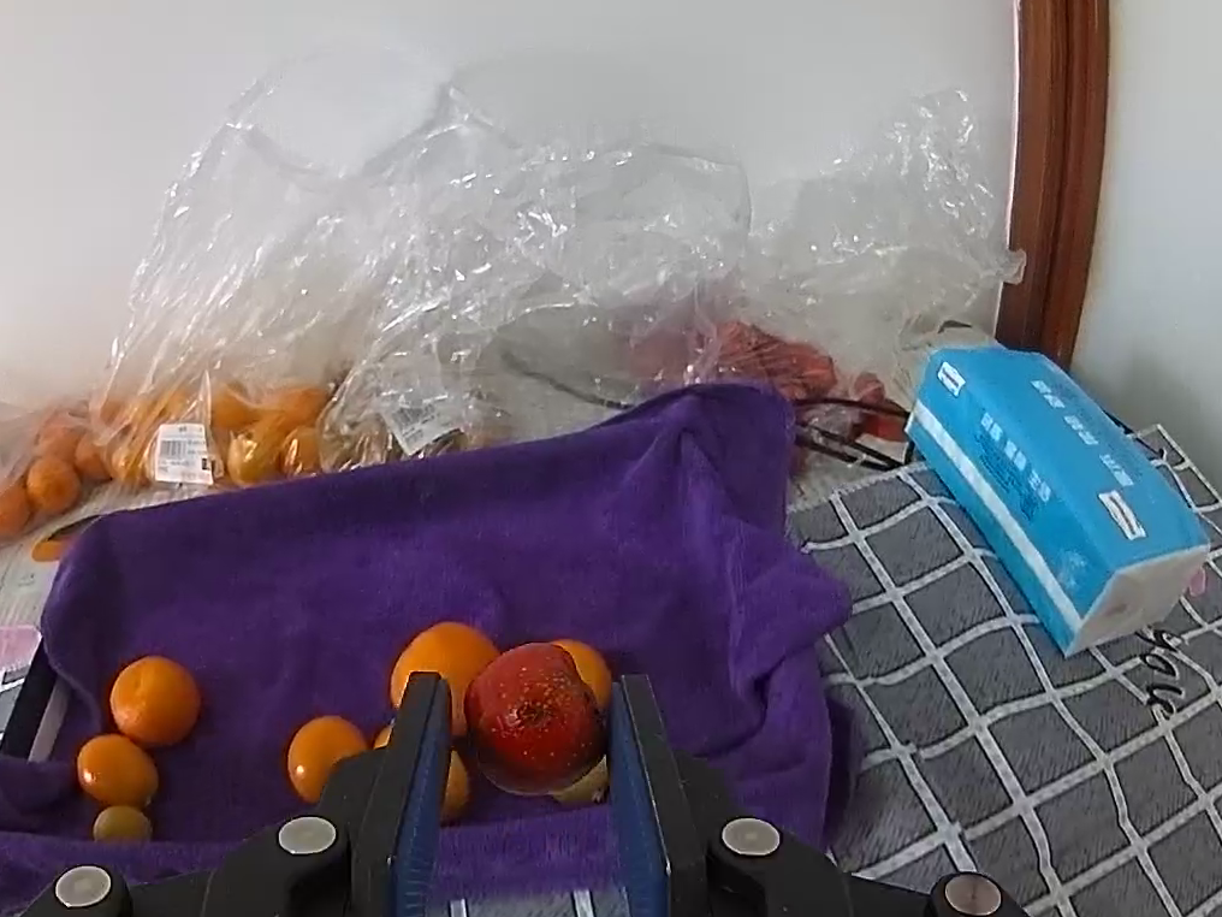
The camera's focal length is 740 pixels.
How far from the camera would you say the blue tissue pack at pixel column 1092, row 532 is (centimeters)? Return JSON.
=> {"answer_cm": 23.2}
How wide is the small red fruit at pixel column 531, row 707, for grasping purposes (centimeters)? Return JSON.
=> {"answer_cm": 1.9}
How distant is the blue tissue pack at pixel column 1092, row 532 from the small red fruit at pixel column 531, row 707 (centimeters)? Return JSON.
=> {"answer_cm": 25.5}
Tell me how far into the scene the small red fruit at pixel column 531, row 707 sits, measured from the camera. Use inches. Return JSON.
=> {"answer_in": 4.4}
